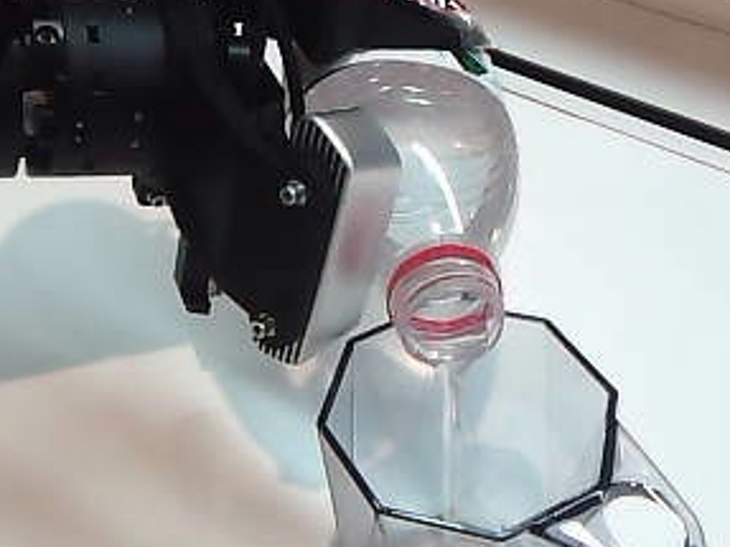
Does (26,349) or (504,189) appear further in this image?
(26,349)

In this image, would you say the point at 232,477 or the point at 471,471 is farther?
the point at 232,477

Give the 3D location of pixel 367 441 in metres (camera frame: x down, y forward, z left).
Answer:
(0.051, 0.354, -0.001)

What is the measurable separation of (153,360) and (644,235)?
8.71 inches

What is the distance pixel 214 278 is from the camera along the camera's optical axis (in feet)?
1.126

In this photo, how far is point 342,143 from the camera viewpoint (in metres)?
0.295

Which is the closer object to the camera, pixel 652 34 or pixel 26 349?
pixel 26 349

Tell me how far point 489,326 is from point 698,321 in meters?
0.185

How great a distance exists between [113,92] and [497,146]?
114mm

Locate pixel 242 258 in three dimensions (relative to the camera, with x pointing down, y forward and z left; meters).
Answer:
(-0.004, 0.327, 0.035)

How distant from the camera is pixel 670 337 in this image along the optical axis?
47.5 centimetres

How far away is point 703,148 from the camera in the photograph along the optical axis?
0.558 m

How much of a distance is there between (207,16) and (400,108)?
0.212ft

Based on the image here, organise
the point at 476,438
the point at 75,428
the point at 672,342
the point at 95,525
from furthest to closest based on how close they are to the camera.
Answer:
the point at 672,342, the point at 75,428, the point at 95,525, the point at 476,438

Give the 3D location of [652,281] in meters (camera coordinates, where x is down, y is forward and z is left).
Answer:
(0.003, 0.498, -0.122)

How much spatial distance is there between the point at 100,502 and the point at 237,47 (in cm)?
18.0

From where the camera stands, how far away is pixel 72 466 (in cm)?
42.9

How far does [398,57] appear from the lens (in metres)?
0.347

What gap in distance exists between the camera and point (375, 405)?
0.351m

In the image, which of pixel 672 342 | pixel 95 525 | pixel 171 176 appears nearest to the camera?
pixel 171 176

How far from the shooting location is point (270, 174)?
1.013 feet

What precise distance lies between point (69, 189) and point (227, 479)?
0.615 feet

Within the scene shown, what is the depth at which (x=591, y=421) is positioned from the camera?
0.329 m
